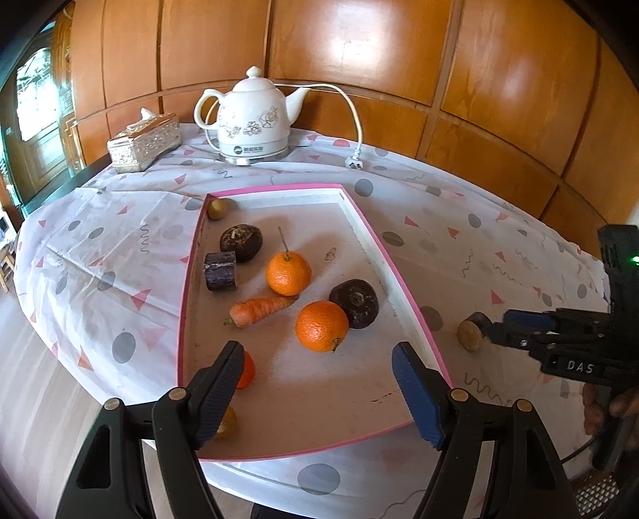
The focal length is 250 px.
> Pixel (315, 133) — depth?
Approximately 0.494 metres.
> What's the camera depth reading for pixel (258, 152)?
Approximately 0.417 metres.
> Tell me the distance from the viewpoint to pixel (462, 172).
Approximately 0.463 metres.
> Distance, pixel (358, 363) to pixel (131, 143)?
Approximately 0.590 metres.
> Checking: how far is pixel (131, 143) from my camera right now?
Approximately 0.356 metres.
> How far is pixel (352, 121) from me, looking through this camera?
Approximately 0.464 metres.
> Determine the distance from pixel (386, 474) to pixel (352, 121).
Approximately 0.595 metres.
